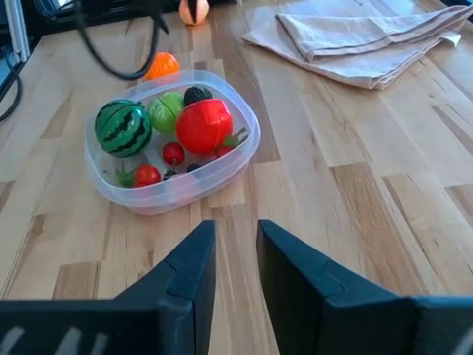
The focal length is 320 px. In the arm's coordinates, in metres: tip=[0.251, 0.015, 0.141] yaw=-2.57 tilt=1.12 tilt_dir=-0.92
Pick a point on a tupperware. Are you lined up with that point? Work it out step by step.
Tupperware: at (157, 198)
Where the gripper would land if lowered straight down: below the image
Gap right in the image ~ -0.074 m
Gap up in the image ~ 0.111 m
Image right, in the arm's axes = (cos(yaw), sin(yaw)) = (cos(-2.57), sin(-2.57)) = (-0.841, -0.541)
Image up, in the arm's axes = (-sin(yaw), cos(yaw)) = (0.541, -0.841)
Move = gap right * image right + gap up * image up = -0.074 * (-0.841, -0.541) + 0.111 * (0.541, -0.841) = (0.122, -0.053) m
Goal = tip + move = (0.251, 0.015) + (0.122, -0.053) = (0.373, -0.038) m
Distance to move = sqrt(0.122**2 + (-0.053)**2) = 0.133 m
Lined up (within 0.02 m)? 0.133 >= 0.02, so no
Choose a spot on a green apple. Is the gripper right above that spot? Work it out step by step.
Green apple: at (166, 107)
Where the gripper would land if lowered straight down: below the image
Gap right in the image ~ -0.073 m
Gap up in the image ~ 0.217 m
Image right, in the arm's axes = (cos(yaw), sin(yaw)) = (cos(-2.57), sin(-2.57)) = (-0.841, -0.541)
Image up, in the arm's axes = (-sin(yaw), cos(yaw)) = (0.541, -0.841)
Move = gap right * image right + gap up * image up = -0.073 * (-0.841, -0.541) + 0.217 * (0.541, -0.841) = (0.179, -0.143) m
Goal = tip + move = (0.251, 0.015) + (0.179, -0.143) = (0.430, -0.128) m
Distance to move = sqrt(0.179**2 + (-0.143)**2) = 0.229 m
Lined up (within 0.02 m)? 0.229 >= 0.02, so no
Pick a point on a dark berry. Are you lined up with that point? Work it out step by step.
Dark berry: at (196, 94)
Where the gripper would land if lowered straight down: below the image
Gap right in the image ~ -0.041 m
Gap up in the image ~ 0.233 m
Image right, in the arm's axes = (cos(yaw), sin(yaw)) = (cos(-2.57), sin(-2.57)) = (-0.841, -0.541)
Image up, in the arm's axes = (-sin(yaw), cos(yaw)) = (0.541, -0.841)
Move = gap right * image right + gap up * image up = -0.041 * (-0.841, -0.541) + 0.233 * (0.541, -0.841) = (0.161, -0.174) m
Goal = tip + move = (0.251, 0.015) + (0.161, -0.174) = (0.412, -0.159) m
Distance to move = sqrt(0.161**2 + (-0.174)**2) = 0.237 m
Lined up (within 0.02 m)? 0.237 >= 0.02, so no
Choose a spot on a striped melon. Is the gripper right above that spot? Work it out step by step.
Striped melon: at (121, 121)
Where the gripper would land if lowered straight down: below the image
Gap right in the image ~ -0.111 m
Gap up in the image ~ 0.189 m
Image right, in the arm's axes = (cos(yaw), sin(yaw)) = (cos(-2.57), sin(-2.57)) = (-0.841, -0.541)
Image up, in the arm's axes = (-sin(yaw), cos(yaw)) = (0.541, -0.841)
Move = gap right * image right + gap up * image up = -0.111 * (-0.841, -0.541) + 0.189 * (0.541, -0.841) = (0.196, -0.099) m
Goal = tip + move = (0.251, 0.015) + (0.196, -0.099) = (0.447, -0.084) m
Distance to move = sqrt(0.196**2 + (-0.099)**2) = 0.220 m
Lined up (within 0.02 m)? 0.220 >= 0.02, so no
